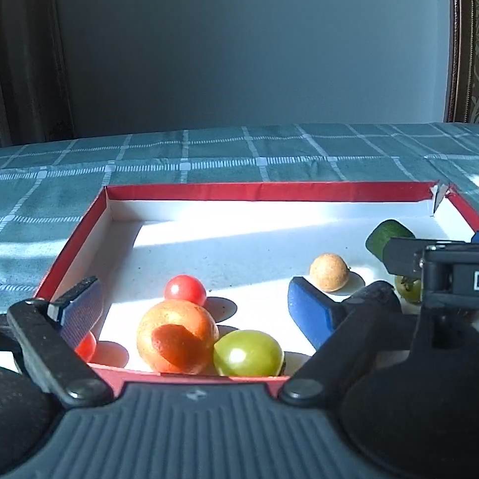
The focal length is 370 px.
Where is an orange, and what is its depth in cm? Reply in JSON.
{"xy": [176, 333], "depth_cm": 17.4}
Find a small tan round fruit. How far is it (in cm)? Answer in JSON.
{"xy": [329, 272], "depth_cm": 23.1}
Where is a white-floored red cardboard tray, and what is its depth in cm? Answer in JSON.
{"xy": [243, 239], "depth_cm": 29.7}
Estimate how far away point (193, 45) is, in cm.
105.8
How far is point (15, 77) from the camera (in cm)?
99.4
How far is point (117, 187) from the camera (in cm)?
32.6
